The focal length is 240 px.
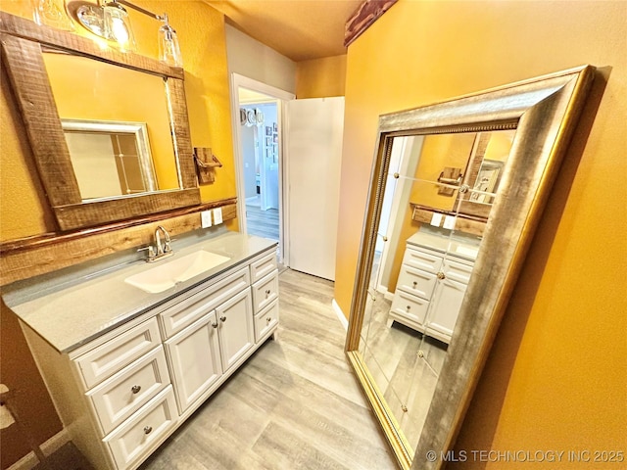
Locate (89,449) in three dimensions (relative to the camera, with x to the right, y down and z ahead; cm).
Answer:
(-100, 96, 107)

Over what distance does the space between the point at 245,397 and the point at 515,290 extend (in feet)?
5.11

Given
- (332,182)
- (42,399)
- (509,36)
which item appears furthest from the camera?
(332,182)

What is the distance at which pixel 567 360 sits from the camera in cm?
58

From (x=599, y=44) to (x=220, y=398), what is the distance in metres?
2.09

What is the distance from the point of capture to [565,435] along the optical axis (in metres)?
0.59

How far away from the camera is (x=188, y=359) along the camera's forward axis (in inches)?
48.0

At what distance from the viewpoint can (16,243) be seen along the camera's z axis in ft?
3.14

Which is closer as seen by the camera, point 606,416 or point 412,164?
point 606,416

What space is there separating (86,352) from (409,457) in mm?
1388

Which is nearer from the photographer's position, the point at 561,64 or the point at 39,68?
the point at 561,64

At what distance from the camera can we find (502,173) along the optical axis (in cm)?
69

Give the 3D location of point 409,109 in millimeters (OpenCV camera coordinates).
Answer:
(428, -559, 1062)

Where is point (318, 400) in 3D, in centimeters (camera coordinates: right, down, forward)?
(3, 104, 149)

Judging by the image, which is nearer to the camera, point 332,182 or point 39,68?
point 39,68

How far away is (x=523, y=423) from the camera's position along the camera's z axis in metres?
0.68

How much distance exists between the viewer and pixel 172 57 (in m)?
1.34

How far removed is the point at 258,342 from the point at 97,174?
1354mm

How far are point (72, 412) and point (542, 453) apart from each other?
5.68 feet

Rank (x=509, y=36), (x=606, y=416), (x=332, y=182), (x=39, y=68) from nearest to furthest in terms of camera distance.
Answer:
(x=606, y=416) → (x=509, y=36) → (x=39, y=68) → (x=332, y=182)

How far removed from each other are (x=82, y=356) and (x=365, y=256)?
133 centimetres

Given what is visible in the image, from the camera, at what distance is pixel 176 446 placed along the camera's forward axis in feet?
4.10

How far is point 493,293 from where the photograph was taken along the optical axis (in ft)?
2.18
